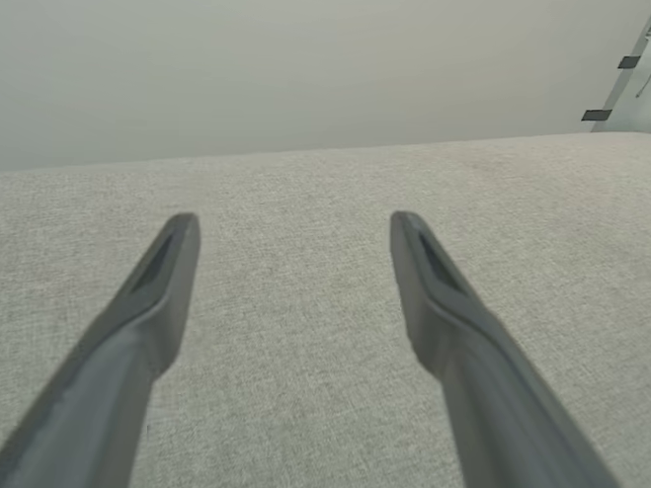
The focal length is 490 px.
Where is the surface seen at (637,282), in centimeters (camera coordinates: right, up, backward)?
(18.0, -2.1, -30.0)

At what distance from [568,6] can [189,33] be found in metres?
0.503

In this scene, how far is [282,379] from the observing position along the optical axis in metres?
0.196

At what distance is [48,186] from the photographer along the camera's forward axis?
278mm

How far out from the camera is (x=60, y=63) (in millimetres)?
448

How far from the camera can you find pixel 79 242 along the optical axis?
0.236 metres

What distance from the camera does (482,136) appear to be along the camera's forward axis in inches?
29.10

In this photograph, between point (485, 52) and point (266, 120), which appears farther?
point (485, 52)

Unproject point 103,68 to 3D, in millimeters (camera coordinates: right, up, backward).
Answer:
(-231, 183, -466)

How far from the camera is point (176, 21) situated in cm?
46.4

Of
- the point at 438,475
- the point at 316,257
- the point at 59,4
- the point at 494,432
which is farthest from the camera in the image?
the point at 59,4

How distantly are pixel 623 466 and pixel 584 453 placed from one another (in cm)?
16.9

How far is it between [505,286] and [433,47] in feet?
1.409

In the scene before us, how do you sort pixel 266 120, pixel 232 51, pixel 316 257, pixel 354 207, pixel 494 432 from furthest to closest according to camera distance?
pixel 266 120 > pixel 232 51 > pixel 354 207 > pixel 316 257 > pixel 494 432

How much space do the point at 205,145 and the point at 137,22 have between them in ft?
0.535

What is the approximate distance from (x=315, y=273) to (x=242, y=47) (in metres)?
0.358

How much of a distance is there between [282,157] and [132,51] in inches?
9.19

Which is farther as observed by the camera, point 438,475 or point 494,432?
point 438,475

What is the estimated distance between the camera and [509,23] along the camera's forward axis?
0.624 meters

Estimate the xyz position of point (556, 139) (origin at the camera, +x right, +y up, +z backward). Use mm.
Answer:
(238, 109, -515)

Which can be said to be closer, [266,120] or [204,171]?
[204,171]

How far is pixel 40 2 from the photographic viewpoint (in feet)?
1.330

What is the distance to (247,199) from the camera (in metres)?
0.298
